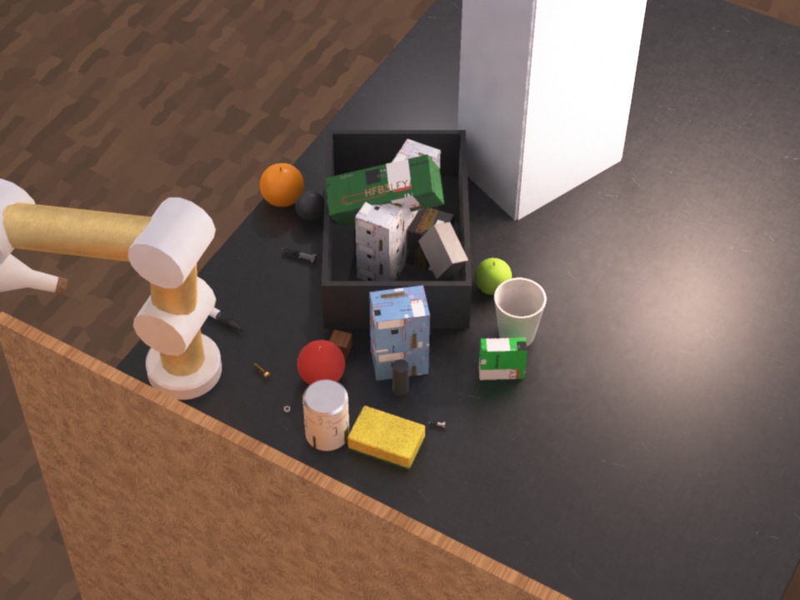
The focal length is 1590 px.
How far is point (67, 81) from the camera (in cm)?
459.7
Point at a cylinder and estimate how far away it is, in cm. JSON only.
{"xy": [400, 377], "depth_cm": 271.0}
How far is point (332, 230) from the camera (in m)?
2.964
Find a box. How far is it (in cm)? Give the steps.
Position in the image: (399, 330)
Opposite edges: (371, 334), (428, 332)
Span in pixels = √((428 - 371)² + (334 - 332)²) = 57 px
True span ≈ 9.8 cm
Depth = focal length · true span / span in pixels = 1590 · 9.8 / 57 = 273.4 cm
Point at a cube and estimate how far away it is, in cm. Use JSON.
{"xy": [342, 342], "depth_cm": 278.5}
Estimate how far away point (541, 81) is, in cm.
275.6
